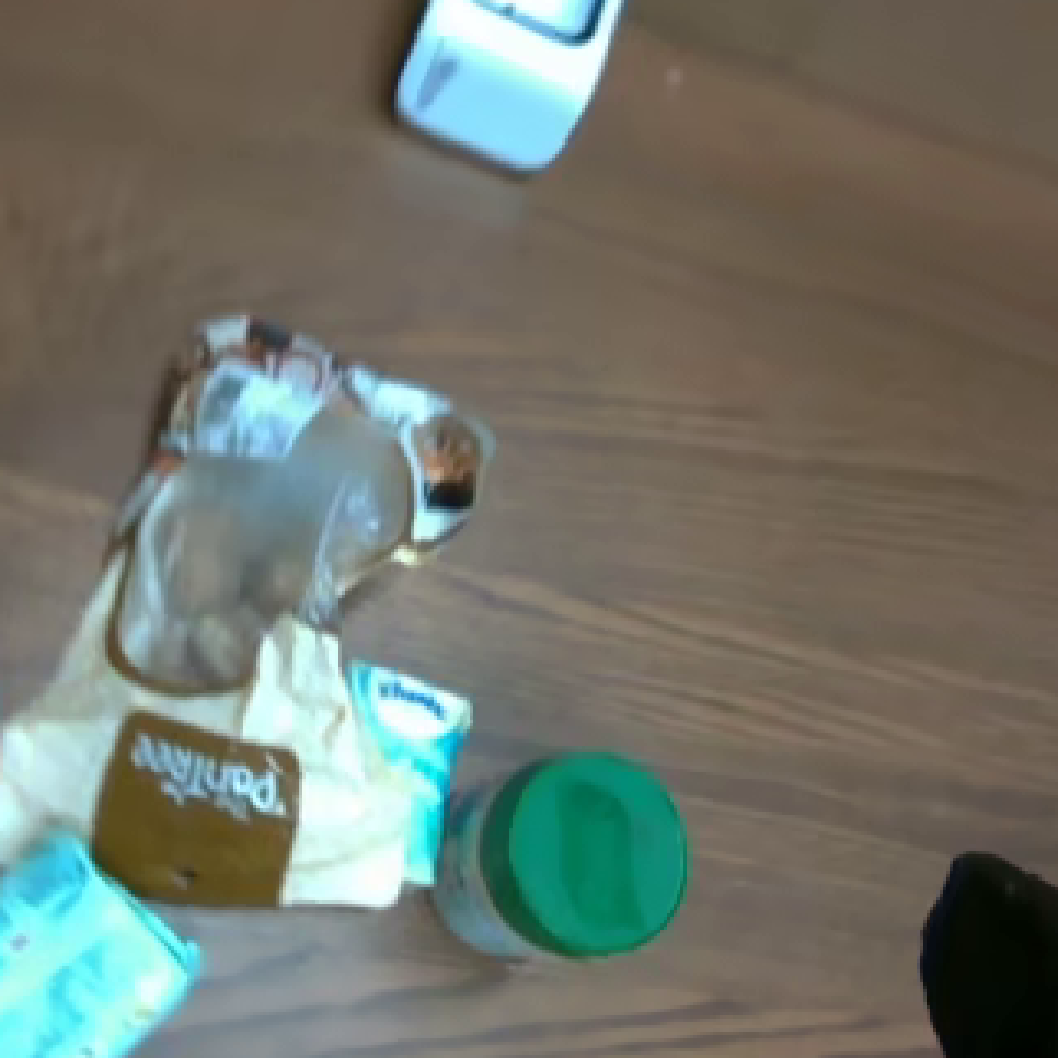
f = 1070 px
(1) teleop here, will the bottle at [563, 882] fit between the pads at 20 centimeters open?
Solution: yep
